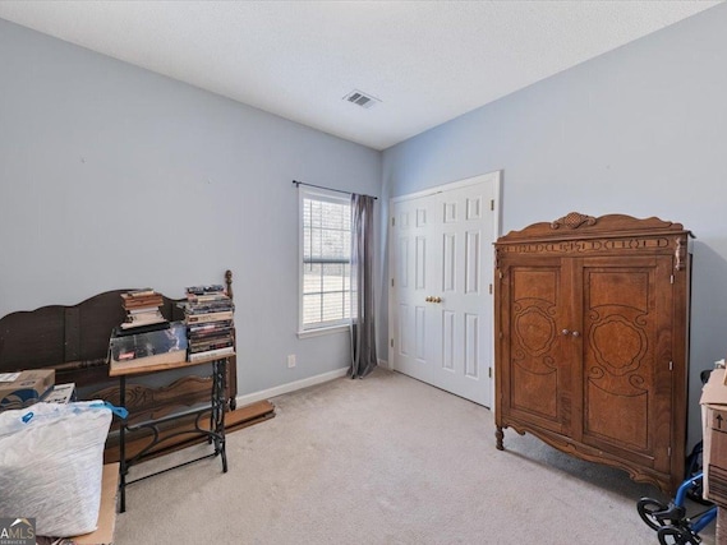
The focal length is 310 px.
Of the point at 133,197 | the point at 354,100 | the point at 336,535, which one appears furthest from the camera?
the point at 354,100

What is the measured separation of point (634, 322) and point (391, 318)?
2.48 metres

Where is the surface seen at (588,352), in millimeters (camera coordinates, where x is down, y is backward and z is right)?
(474, -1850, 1321)

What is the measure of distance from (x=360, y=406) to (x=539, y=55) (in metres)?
3.12

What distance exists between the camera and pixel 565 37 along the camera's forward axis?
2025 millimetres

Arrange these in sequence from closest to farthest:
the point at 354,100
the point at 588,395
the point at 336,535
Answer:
the point at 336,535
the point at 588,395
the point at 354,100

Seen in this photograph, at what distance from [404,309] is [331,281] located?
36.6 inches

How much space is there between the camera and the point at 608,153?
2.21m

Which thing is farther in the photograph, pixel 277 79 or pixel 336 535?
pixel 277 79

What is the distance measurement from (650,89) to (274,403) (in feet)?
12.2

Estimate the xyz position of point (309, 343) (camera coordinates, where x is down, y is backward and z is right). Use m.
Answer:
(0.77, -3.38, -0.58)

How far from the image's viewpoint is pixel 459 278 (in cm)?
312

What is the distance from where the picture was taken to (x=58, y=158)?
2.07m

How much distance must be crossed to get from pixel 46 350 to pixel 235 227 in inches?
59.1

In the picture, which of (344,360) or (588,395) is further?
(344,360)

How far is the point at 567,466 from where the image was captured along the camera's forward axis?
2046 mm

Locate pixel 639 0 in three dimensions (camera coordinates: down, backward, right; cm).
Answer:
(-150, -174, 152)

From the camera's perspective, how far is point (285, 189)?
313 centimetres

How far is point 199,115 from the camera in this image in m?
2.62

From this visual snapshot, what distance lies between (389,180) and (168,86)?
236 cm

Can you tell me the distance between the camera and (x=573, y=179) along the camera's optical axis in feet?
7.86

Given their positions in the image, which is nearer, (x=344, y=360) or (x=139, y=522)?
(x=139, y=522)

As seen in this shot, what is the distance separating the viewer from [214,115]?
269 centimetres
